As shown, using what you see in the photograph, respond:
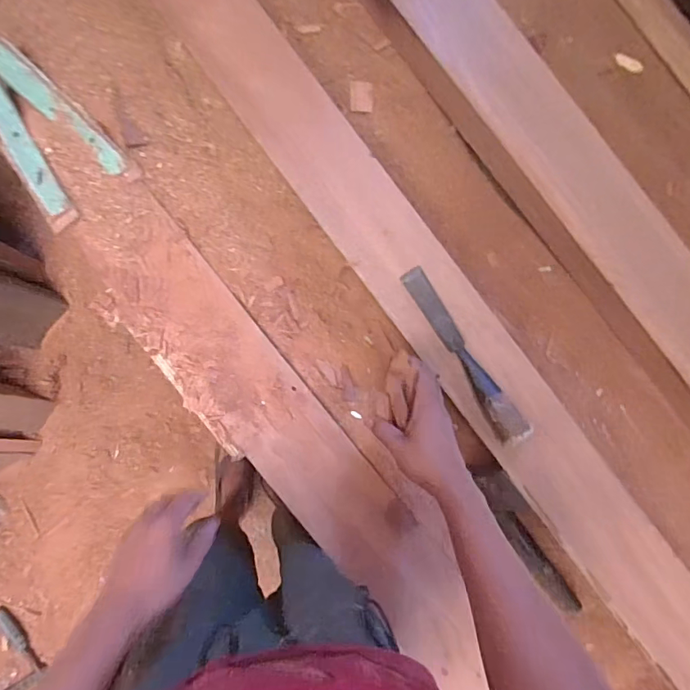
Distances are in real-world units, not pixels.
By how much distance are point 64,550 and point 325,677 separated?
3.998 feet

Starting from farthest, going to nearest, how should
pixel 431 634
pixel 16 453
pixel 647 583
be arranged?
pixel 16 453
pixel 431 634
pixel 647 583

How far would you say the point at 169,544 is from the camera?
472mm

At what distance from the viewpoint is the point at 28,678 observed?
1297mm

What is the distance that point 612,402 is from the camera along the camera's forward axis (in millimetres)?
676

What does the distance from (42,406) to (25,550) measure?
0.403 metres

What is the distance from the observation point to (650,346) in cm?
62.8

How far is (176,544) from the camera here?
0.479 meters

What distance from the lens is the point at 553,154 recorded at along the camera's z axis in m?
0.614

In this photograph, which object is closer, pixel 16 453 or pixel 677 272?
pixel 677 272

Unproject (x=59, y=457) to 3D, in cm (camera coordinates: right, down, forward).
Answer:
(-77.4, 30.6, 128.7)

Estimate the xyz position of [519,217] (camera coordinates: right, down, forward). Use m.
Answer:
(0.251, -0.184, 0.687)

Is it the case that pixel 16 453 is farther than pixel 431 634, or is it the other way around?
pixel 16 453

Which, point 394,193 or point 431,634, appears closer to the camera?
point 394,193

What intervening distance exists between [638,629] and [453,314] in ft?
1.533

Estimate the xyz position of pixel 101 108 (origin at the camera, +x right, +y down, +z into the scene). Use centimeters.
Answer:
(-34.8, -33.8, 67.8)

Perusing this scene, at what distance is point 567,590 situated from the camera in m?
0.680

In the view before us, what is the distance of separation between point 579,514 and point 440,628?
9.91 inches

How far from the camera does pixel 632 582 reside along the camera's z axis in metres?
0.602

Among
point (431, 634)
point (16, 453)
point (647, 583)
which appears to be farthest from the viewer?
point (16, 453)

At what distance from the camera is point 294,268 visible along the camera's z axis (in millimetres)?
716

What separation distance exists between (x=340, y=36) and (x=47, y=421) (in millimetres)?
1149

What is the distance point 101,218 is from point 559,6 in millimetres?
825
